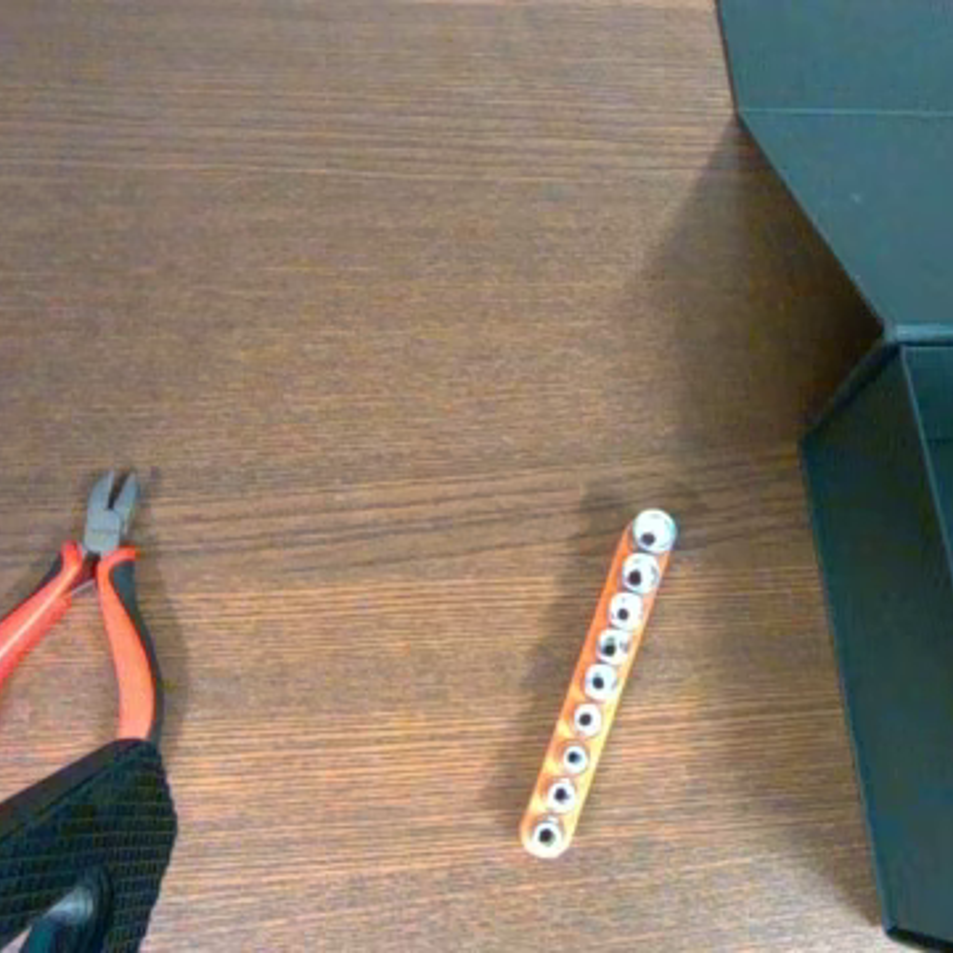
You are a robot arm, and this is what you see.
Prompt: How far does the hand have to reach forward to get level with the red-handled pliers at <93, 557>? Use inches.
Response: Still 6.9in.

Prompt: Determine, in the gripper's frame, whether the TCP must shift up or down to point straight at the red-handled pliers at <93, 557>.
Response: It's down in the gripper's frame.

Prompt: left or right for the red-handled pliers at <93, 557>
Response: Hmm, left.

